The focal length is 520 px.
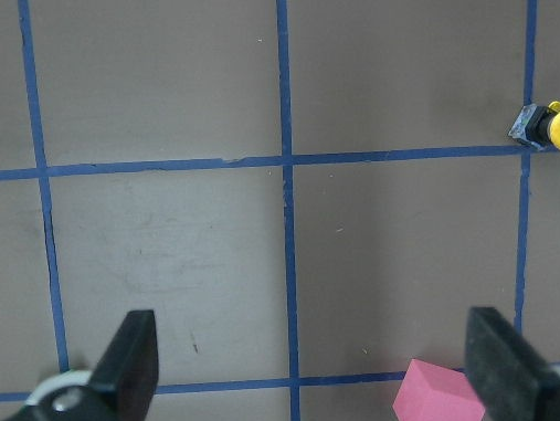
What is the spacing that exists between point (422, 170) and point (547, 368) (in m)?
0.42

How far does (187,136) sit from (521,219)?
34.9 centimetres

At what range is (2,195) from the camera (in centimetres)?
50.3

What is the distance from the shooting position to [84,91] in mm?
487

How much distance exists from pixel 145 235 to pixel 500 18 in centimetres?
40.6

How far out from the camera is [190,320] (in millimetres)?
538

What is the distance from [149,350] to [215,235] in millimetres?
386

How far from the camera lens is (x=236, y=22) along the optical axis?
1.579ft

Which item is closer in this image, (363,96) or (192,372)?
(363,96)

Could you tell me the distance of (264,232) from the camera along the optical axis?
1.715 feet

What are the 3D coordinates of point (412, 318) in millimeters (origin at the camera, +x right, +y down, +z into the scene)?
(139, 113, 548)

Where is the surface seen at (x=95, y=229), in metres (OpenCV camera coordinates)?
(-0.184, 0.019, 0.514)

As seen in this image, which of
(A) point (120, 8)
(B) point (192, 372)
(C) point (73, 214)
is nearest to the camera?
(A) point (120, 8)

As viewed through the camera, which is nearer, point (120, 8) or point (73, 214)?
point (120, 8)

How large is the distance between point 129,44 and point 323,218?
9.88 inches

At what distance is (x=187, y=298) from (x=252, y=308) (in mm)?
68

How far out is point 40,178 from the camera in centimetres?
50.2

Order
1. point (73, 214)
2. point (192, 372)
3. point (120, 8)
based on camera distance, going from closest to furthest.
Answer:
point (120, 8) → point (73, 214) → point (192, 372)

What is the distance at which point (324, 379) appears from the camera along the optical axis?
557 millimetres

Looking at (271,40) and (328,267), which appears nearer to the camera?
(271,40)

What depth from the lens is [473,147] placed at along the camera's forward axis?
0.52 metres

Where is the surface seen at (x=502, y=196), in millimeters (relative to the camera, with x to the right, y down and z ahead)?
(225, -15, 526)

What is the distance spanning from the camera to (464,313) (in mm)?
549
